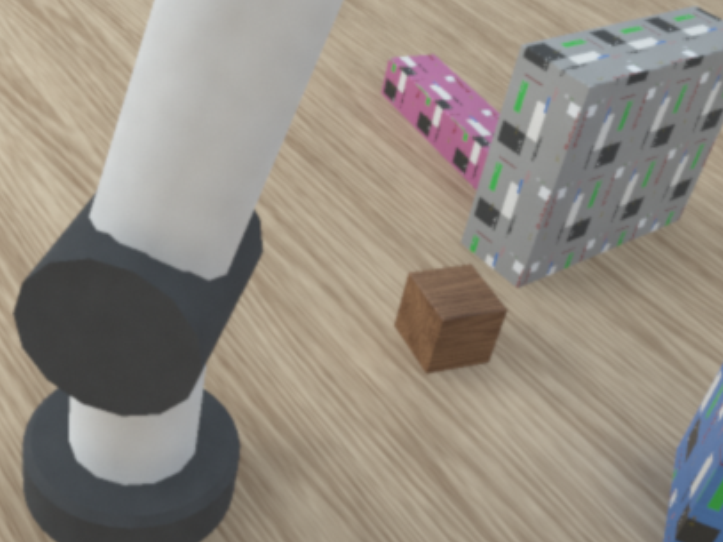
1. Which one is closer up, the block at (450, 318) or pixel (190, 500)?
Pixel (190, 500).
2. Quick one: depth of pixel (715, 402)?
0.582 m.
3. Is pixel (421, 127) nearer the camera than pixel (691, 512) is? Reply YES or NO.
NO.
4. What is the depth value of pixel (263, 27)?
0.350 m.
5. How far away does pixel (471, 345) sit from the point where this was shot?
0.653 m.
6. Would you say pixel (240, 118) lies more than 0.6 m from where the camera is? Reply YES or NO.
NO.
